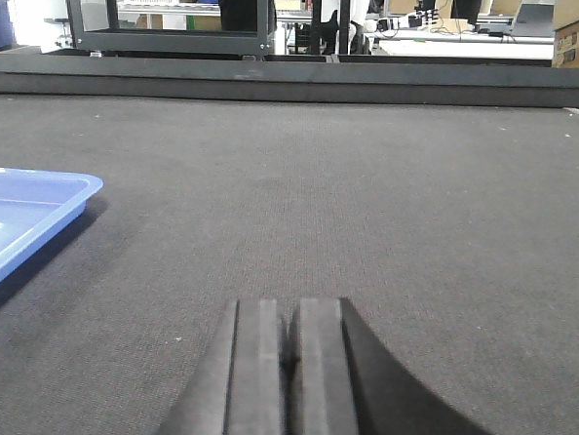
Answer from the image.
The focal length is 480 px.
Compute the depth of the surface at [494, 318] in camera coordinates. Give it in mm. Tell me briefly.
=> The camera sees the surface at [494, 318] at a depth of 364mm.
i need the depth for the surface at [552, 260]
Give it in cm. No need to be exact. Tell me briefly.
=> In camera coordinates, the surface at [552, 260] has a depth of 44cm.
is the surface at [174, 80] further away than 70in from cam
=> No
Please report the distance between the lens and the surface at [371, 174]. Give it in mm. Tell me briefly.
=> Along the camera's viewing axis, the surface at [371, 174] is 625mm out.
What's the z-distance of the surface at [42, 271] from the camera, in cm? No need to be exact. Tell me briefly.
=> In this image, the depth of the surface at [42, 271] is roughly 40cm.
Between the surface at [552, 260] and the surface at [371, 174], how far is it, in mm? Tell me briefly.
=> Measured point to point, the surface at [371, 174] and the surface at [552, 260] are 245mm apart.
